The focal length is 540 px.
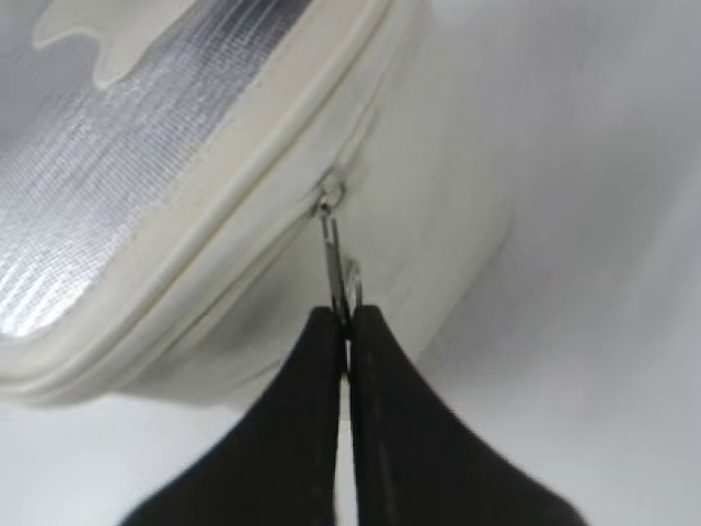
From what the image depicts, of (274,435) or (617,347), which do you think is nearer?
(274,435)

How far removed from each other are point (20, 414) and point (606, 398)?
23.5 cm

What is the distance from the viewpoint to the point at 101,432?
0.705 feet

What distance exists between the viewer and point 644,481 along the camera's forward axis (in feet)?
0.447

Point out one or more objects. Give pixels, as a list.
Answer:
- metal zipper pull ring (342,283)

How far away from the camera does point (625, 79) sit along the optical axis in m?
0.167

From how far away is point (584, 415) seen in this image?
0.477 ft

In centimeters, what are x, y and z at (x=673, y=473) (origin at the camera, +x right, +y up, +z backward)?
(7.9, -5.7, -13.4)

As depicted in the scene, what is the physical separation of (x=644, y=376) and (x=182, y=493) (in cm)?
12.6

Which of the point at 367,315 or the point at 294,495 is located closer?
the point at 294,495

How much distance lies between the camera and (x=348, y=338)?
10.7cm

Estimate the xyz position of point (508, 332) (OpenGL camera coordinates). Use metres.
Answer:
(0.046, -0.026, -0.159)

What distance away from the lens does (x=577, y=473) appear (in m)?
0.143

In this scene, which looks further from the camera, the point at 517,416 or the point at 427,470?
the point at 517,416

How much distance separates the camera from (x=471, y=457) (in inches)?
2.66

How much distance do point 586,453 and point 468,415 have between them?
32 mm

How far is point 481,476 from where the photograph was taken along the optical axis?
0.063 metres

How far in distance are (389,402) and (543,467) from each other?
0.088 m
